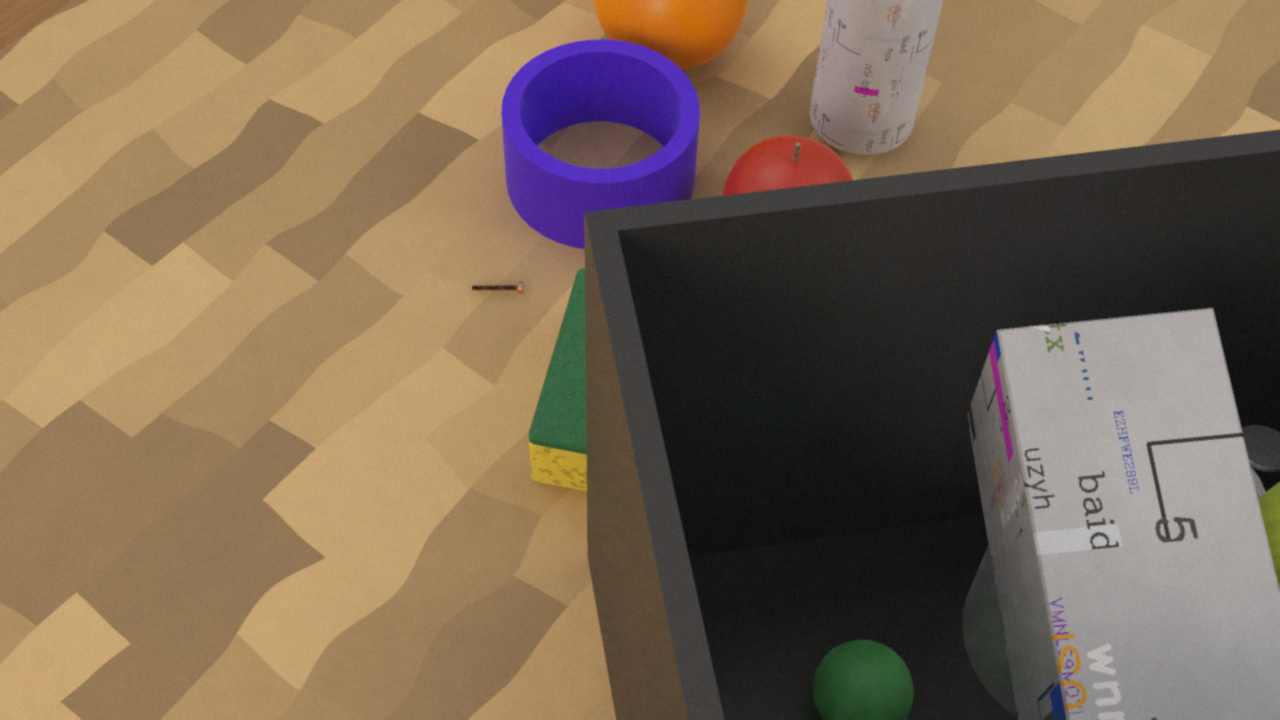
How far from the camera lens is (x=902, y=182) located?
48.4 centimetres

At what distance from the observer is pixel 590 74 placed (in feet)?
2.525

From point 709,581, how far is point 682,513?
0.042 m

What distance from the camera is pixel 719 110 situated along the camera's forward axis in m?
0.804

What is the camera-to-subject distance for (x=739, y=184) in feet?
2.337

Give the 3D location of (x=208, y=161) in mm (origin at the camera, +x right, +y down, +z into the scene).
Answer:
(-214, -98, 775)

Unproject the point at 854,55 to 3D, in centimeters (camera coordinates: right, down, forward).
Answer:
(10.0, -14.3, 73.3)

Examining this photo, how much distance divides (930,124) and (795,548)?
0.262 meters

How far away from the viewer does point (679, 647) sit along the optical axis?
0.392m

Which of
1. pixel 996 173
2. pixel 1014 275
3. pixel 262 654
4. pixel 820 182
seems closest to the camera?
pixel 996 173

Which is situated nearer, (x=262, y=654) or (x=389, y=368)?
(x=262, y=654)

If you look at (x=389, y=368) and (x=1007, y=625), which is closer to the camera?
(x=1007, y=625)

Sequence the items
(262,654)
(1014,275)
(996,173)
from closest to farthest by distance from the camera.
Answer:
(996,173), (1014,275), (262,654)

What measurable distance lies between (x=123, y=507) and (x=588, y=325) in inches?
10.36

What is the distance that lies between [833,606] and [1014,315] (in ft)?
0.519

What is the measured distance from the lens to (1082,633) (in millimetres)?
444

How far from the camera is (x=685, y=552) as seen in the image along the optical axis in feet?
1.337

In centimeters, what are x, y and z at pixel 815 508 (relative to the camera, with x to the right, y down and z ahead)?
(7.1, 6.0, 63.5)

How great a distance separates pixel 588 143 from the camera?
2.587 feet

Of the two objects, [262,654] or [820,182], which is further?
[820,182]

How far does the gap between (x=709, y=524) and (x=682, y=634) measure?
237mm

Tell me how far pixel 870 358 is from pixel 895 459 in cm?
7.6

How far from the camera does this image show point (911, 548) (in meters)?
0.656
